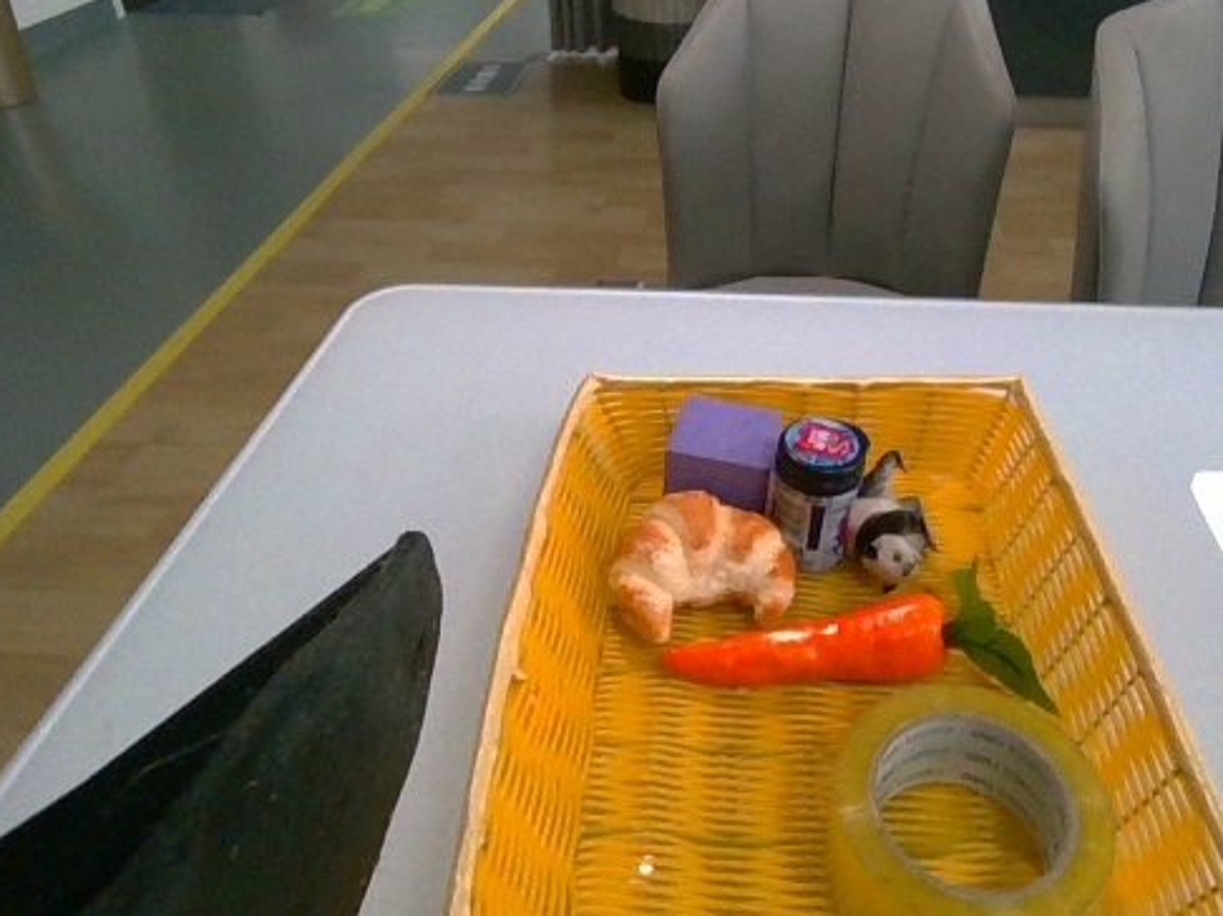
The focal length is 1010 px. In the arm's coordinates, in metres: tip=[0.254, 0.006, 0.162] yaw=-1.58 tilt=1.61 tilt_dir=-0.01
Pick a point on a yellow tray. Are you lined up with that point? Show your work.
Yellow tray: at (519, 758)
Going straight down, the gripper lands: below the picture
Offset right in the picture ≈ -0.089 m
Offset up in the picture ≈ 0.200 m
Picture right, in the arm's axes = (cos(yaw), sin(yaw)) = (cos(-1.58), sin(-1.58)) = (-0.009, -1.000)
Picture up, in the arm's axes = (-sin(yaw), cos(yaw)) = (1.000, -0.009)
Move = offset right × picture right + offset up × picture up = -0.089 × (-0.009, -1.000) + 0.200 × (1.000, -0.009) = (0.201, 0.087) m
Goal = tip + move = (0.254, 0.006) + (0.201, 0.087) = (0.455, 0.093) m
Length of the move = √(0.201² + 0.087²) = 0.219 m
Lined up (within 0.02 m)? 0.219 ≥ 0.02, so no
